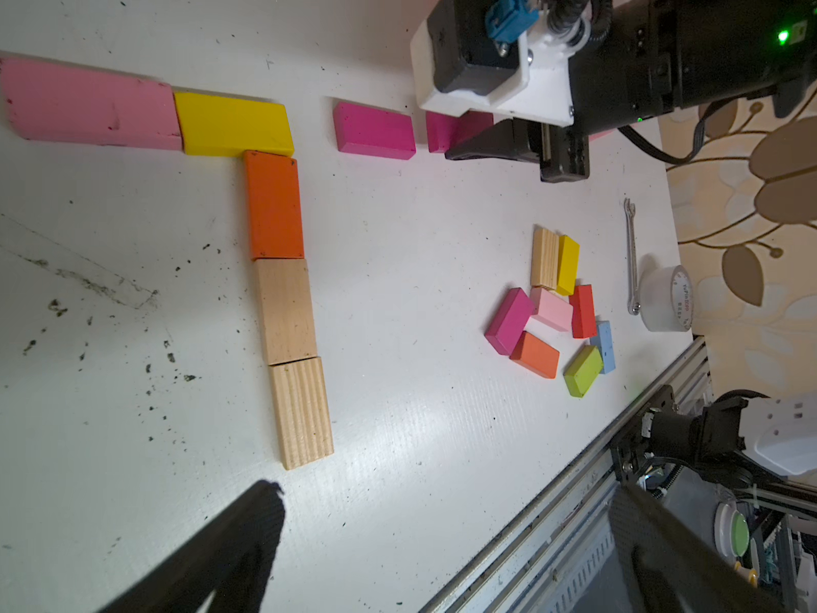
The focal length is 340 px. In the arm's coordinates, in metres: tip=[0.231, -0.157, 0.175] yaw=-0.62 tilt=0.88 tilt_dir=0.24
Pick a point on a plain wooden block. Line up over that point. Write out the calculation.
Plain wooden block: pixel (305, 441)
Where the gripper would land: (301, 424)
Gap right in the picture ≈ 0.003 m
Gap up in the picture ≈ -0.010 m
Picture right, in the arm's axes = (cos(yaw), sin(yaw)) = (cos(-0.62), sin(-0.62)) = (0.814, -0.581)
Picture up, in the arm's axes = (-sin(yaw), cos(yaw)) = (0.581, 0.814)
Move = gap right · picture right + gap up · picture up = 0.003 · (0.814, -0.581) + (-0.010) · (0.581, 0.814) = (-0.003, -0.010) m
Target = tip + move = (0.231, -0.157) + (-0.003, -0.010) = (0.228, -0.167) m
Length of the move = √((-0.003)² + (-0.010)²) = 0.010 m
Lined up before the move (within 0.02 m)? 0.010 < 0.02, so yes
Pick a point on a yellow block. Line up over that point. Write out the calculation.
Yellow block: pixel (227, 126)
Where the gripper would land: (301, 424)
Gap right in the picture ≈ -0.052 m
Gap up in the picture ≈ 0.162 m
Picture right, in the arm's axes = (cos(yaw), sin(yaw)) = (cos(-0.62), sin(-0.62)) = (0.814, -0.581)
Picture up, in the arm's axes = (-sin(yaw), cos(yaw)) = (0.581, 0.814)
Move = gap right · picture right + gap up · picture up = -0.052 · (0.814, -0.581) + 0.162 · (0.581, 0.814) = (0.052, 0.162) m
Target = tip + move = (0.231, -0.157) + (0.052, 0.162) = (0.283, 0.005) m
Length of the move = √(0.052² + 0.162²) = 0.170 m
Lined up before the move (within 0.02 m)? 0.170 ≥ 0.02, so no
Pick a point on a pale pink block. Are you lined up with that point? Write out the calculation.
Pale pink block: pixel (67, 105)
Where the gripper would land: (301, 424)
Gap right in the picture ≈ -0.114 m
Gap up in the picture ≈ 0.146 m
Picture right, in the arm's axes = (cos(yaw), sin(yaw)) = (cos(-0.62), sin(-0.62)) = (0.814, -0.581)
Picture up, in the arm's axes = (-sin(yaw), cos(yaw)) = (0.581, 0.814)
Move = gap right · picture right + gap up · picture up = -0.114 · (0.814, -0.581) + 0.146 · (0.581, 0.814) = (-0.008, 0.185) m
Target = tip + move = (0.231, -0.157) + (-0.008, 0.185) = (0.223, 0.028) m
Length of the move = √((-0.008)² + 0.185²) = 0.185 m
Lined up (within 0.02 m)? 0.185 ≥ 0.02, so no
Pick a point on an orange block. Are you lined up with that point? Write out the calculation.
Orange block: pixel (271, 171)
Where the gripper would land: (301, 424)
Gap right in the picture ≈ -0.028 m
Gap up in the picture ≈ 0.144 m
Picture right, in the arm's axes = (cos(yaw), sin(yaw)) = (cos(-0.62), sin(-0.62)) = (0.814, -0.581)
Picture up, in the arm's axes = (-sin(yaw), cos(yaw)) = (0.581, 0.814)
Move = gap right · picture right + gap up · picture up = -0.028 · (0.814, -0.581) + 0.144 · (0.581, 0.814) = (0.061, 0.133) m
Target = tip + move = (0.231, -0.157) + (0.061, 0.133) = (0.292, -0.024) m
Length of the move = √(0.061² + 0.133²) = 0.146 m
Lined up (within 0.02 m)? 0.146 ≥ 0.02, so no
